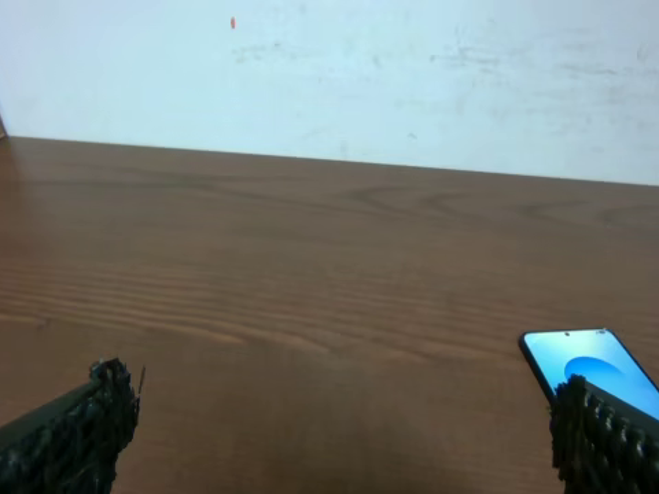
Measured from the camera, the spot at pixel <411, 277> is 16 inches away.
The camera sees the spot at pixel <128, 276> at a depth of 15 inches.
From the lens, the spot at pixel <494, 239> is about 18 inches away.
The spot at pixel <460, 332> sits 13 inches from the camera.
